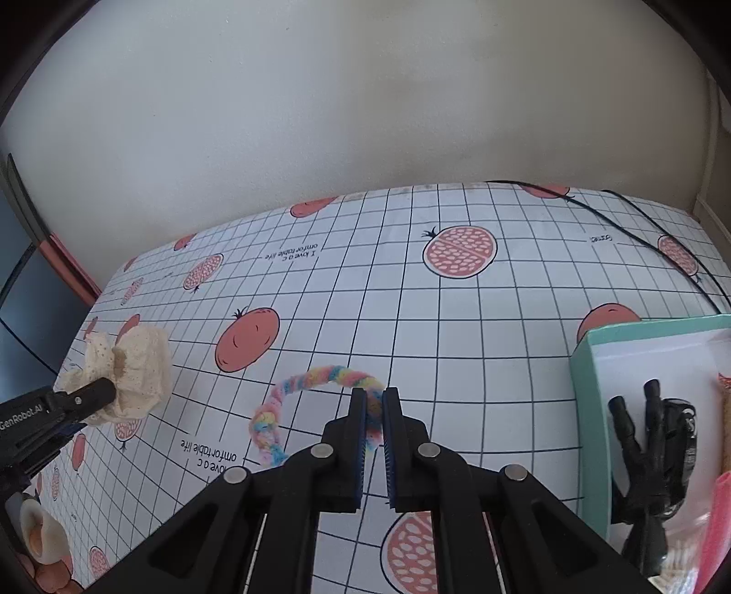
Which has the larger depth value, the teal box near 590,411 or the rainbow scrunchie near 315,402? the rainbow scrunchie
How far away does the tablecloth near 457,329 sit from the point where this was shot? around 0.180m
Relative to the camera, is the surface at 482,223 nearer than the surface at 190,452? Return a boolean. false
